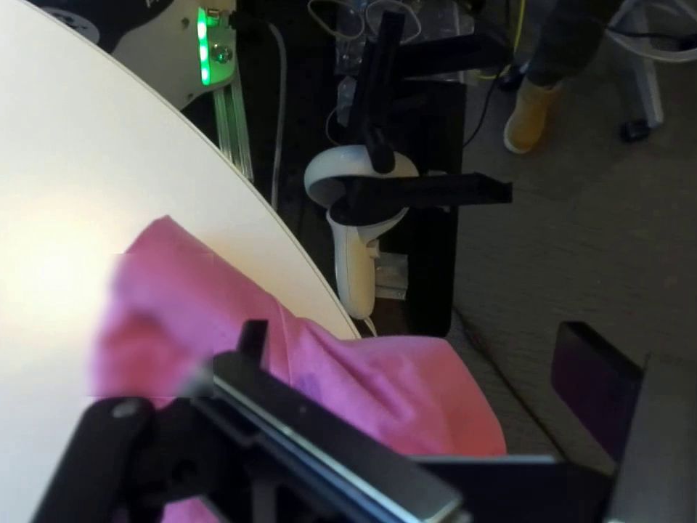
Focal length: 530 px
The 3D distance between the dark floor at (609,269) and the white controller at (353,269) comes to 1.220 m.
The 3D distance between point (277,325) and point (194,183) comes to 0.087 m.
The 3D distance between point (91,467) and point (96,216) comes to 0.189 m.
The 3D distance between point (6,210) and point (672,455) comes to 0.264 m.
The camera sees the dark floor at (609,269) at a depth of 1.456 m.
